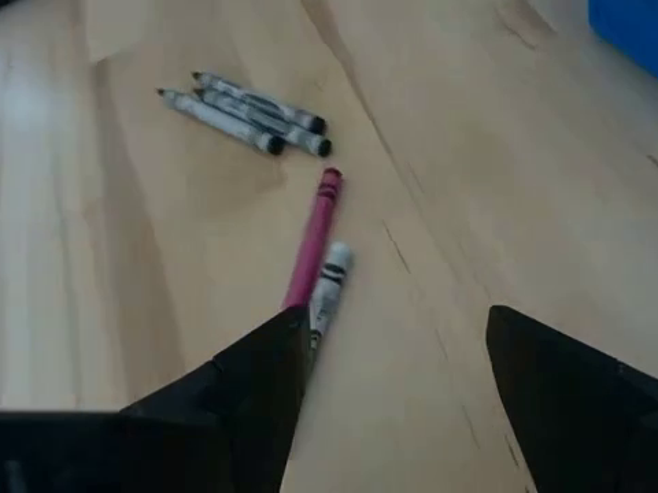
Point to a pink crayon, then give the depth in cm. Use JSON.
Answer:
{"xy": [310, 252], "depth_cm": 18.0}

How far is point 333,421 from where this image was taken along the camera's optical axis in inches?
6.14

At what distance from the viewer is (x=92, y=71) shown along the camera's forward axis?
28.8 cm

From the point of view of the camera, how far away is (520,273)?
156mm

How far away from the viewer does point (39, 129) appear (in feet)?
0.917

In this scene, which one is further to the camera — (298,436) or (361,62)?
(361,62)

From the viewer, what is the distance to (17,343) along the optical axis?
216mm

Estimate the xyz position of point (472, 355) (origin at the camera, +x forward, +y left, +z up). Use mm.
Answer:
(150, -50, -38)

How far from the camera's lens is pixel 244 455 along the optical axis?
0.064 meters

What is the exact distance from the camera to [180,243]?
8.28 inches

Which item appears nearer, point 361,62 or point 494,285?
point 494,285

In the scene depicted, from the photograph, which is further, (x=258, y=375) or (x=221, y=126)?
(x=221, y=126)

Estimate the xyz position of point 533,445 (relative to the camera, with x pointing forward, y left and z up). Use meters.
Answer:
(0.082, -0.040, -0.039)

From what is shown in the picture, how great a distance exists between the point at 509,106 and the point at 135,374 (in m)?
0.194

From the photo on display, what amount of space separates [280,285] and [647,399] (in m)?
0.141

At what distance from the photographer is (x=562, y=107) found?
0.178m

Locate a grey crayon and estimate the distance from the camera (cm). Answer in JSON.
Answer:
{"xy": [328, 285], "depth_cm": 17.1}

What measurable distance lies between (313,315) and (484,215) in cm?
7.7

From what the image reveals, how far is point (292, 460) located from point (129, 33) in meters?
0.277
